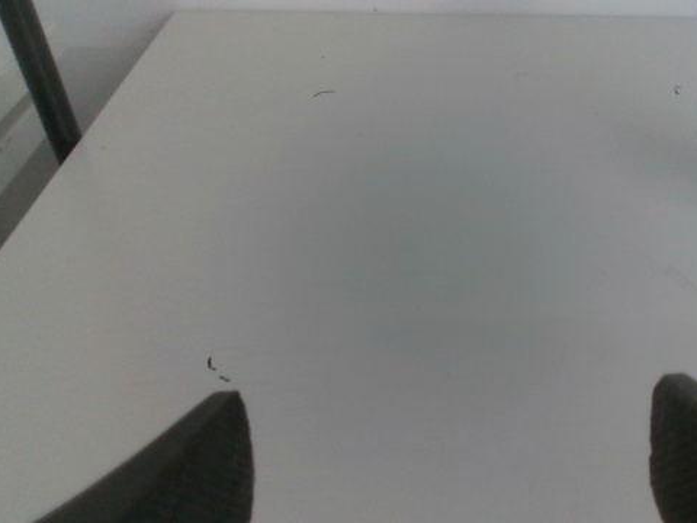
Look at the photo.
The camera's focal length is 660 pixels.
<question>Horizontal alignment with the dark post at <32, 73> requires moving which way, left or right?</question>
<answer>left</answer>
<question>The dark post at <32, 73> — depth (cm)? Digits only.</question>
<answer>38.0</answer>
